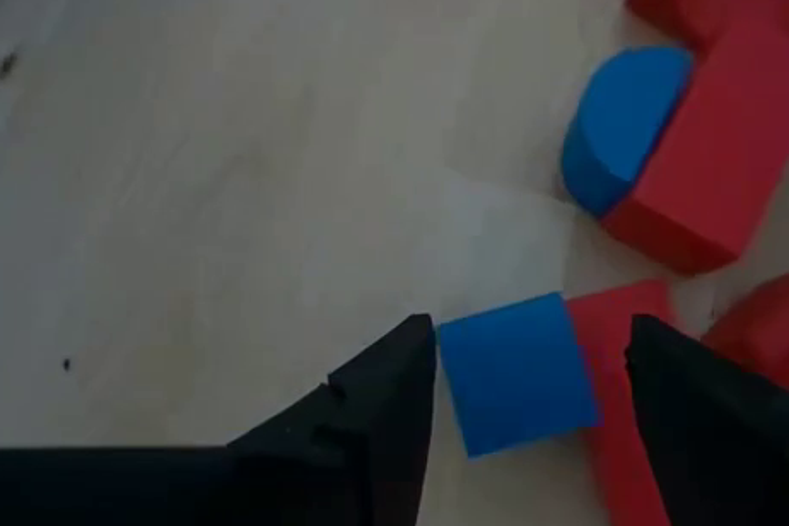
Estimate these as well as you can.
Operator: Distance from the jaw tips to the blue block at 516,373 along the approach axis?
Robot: 10 mm
